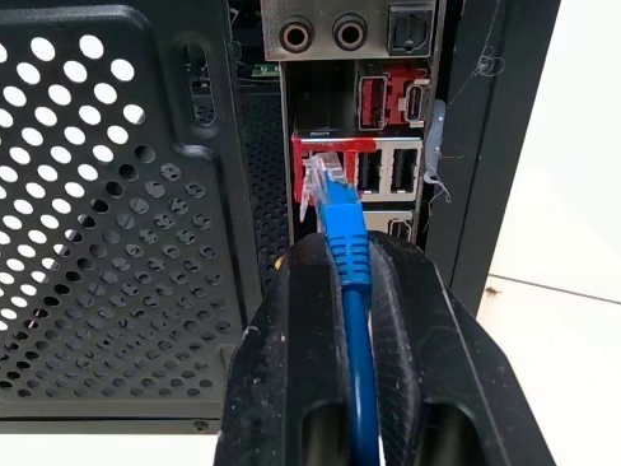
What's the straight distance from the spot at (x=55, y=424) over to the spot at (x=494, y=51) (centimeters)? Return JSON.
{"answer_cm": 19.8}
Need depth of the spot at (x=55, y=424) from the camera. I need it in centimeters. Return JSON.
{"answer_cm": 19.4}
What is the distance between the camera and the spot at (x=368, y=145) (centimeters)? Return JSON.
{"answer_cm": 12.2}
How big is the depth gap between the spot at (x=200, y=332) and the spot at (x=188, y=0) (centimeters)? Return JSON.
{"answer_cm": 6.5}
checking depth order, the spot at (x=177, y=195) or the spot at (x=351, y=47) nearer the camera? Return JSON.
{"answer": "spot at (x=351, y=47)"}
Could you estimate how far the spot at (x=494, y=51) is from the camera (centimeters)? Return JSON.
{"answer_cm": 10.6}
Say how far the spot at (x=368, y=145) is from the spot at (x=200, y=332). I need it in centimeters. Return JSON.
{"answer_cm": 8.2}
